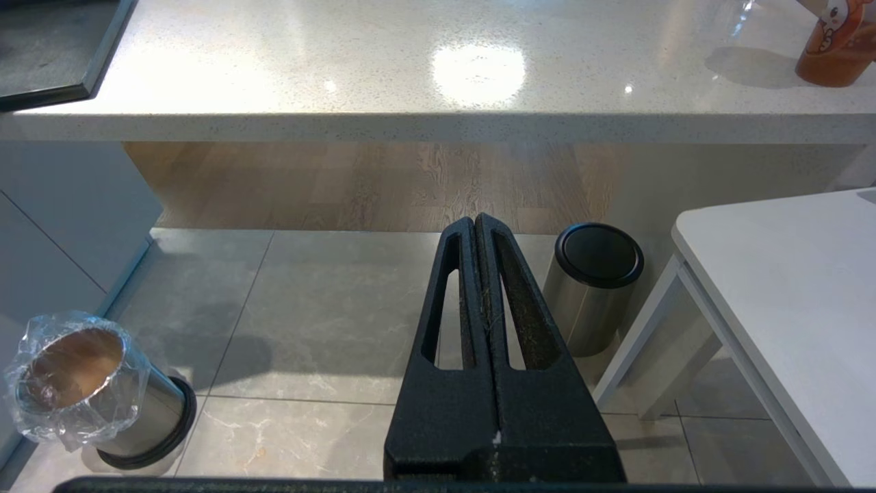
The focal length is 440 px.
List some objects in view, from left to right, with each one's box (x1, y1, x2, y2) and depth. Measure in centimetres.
1. black tray: [0, 0, 134, 111]; 58.1 cm
2. white table: [0, 0, 876, 144]; 52.1 cm
3. metal trash can: [7, 312, 196, 470]; 98.0 cm
4. metal trash can: [543, 223, 644, 357]; 100.4 cm
5. white table: [594, 188, 876, 487]; 45.6 cm
6. orange cup: [796, 0, 876, 87]; 46.6 cm

